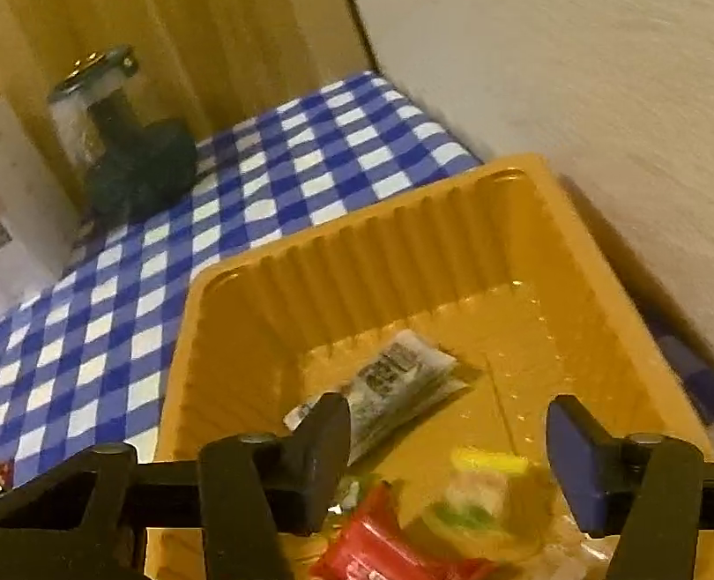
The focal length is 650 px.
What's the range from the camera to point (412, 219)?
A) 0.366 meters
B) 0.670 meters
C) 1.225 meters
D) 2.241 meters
A

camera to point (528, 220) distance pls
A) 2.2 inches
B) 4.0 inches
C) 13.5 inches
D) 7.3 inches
C

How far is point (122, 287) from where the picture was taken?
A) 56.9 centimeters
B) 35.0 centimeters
A

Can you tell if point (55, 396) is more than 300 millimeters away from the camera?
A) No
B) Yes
B

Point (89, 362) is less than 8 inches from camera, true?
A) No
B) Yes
A

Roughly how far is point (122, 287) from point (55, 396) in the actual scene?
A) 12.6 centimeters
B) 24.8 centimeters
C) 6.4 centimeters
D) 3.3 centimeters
A

